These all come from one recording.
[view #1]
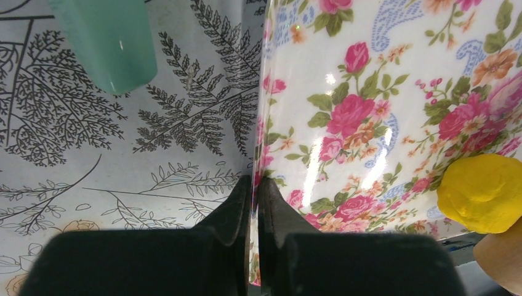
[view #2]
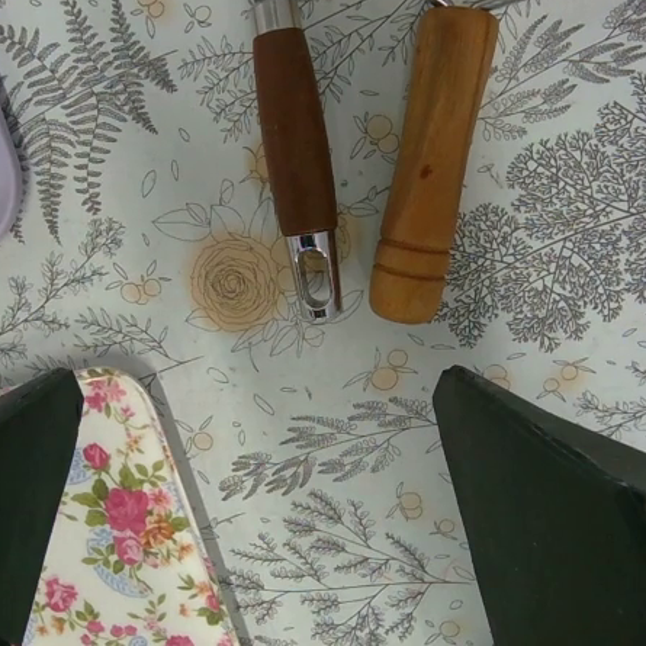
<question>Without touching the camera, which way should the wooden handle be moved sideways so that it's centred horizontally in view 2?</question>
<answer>Left</answer>
